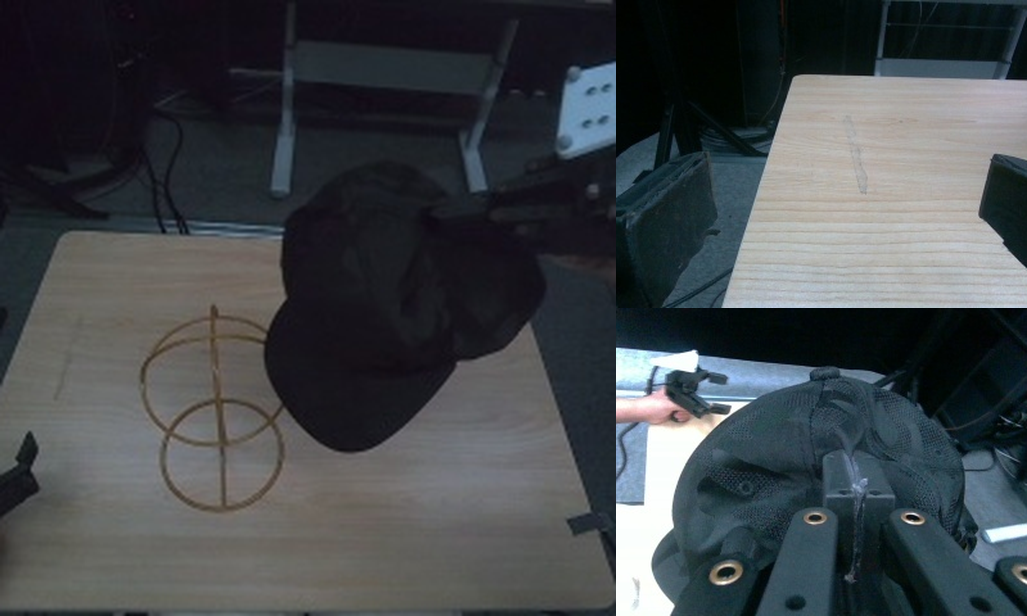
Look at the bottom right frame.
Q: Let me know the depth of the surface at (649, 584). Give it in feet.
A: 1.4 feet
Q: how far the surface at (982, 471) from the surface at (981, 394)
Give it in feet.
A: 1.6 feet
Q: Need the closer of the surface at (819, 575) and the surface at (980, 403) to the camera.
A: the surface at (819, 575)
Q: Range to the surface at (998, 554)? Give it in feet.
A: 4.7 feet
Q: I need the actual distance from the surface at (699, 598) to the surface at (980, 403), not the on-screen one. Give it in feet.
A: 6.3 feet
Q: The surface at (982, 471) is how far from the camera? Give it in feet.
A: 5.9 feet
